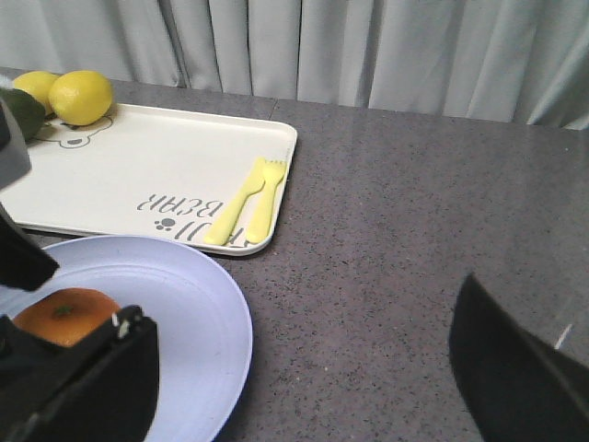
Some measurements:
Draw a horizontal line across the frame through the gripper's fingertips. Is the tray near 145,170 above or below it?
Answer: above
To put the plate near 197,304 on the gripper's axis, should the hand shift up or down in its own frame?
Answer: down
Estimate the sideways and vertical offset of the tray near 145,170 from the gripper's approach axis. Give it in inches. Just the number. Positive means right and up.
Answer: [-6.8, -2.8]
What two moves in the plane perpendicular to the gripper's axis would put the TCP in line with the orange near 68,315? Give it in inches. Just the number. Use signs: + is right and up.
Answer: [-5.6, -3.5]
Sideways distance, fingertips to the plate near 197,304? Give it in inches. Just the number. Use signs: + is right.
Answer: -3.1
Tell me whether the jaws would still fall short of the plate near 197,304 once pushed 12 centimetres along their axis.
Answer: yep
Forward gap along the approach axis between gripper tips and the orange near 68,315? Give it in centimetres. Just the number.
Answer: 14.2
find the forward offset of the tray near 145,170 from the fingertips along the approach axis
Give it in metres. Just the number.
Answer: 0.407
